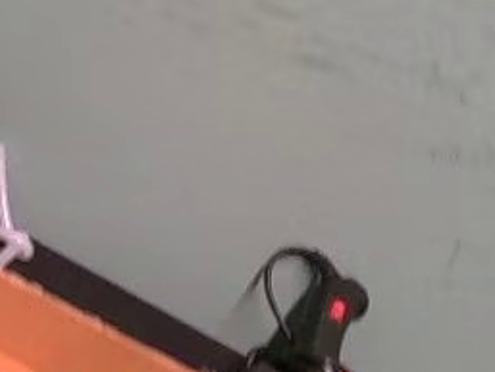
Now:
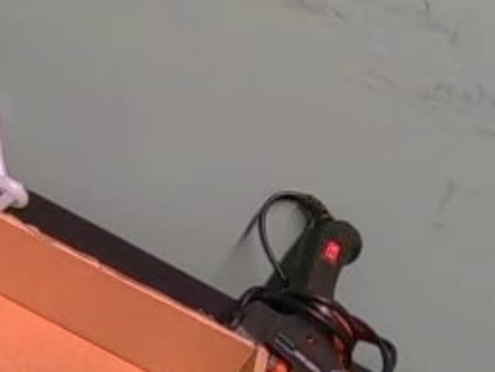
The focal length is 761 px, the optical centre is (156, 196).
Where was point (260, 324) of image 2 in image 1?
out of view
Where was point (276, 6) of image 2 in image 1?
[283, 64]
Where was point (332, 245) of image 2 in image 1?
[338, 303]
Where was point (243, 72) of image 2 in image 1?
[250, 128]
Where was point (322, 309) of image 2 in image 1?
[327, 371]
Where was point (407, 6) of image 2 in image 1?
[414, 66]
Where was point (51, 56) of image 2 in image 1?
[58, 109]
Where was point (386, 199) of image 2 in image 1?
[393, 257]
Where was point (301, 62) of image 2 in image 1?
[308, 119]
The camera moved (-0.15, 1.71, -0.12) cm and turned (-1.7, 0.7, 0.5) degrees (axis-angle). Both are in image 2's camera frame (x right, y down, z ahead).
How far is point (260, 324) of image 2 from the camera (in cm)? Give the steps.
Match in image 1: out of view, so can't triangulate
Depth by eye ≈ 34.7 cm
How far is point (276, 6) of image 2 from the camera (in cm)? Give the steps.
Match in image 1: (283, 64)
Lens distortion: small
Without the rotation = (283, 64) rotated by (1.7, -0.7, -0.5) degrees = (273, 40)
Shift in y = 40 − 6 = 34 px
Pixels from centre = 40 − 196 = -156 px
Depth = (focal length × move down − pixels from centre × move ahead) / shift = (761 × 1.71 − (-156) × (-0.12)) / 34 = (1301.31 − 18.72) / 34 = 1282.59 / 34 = 37.7 cm
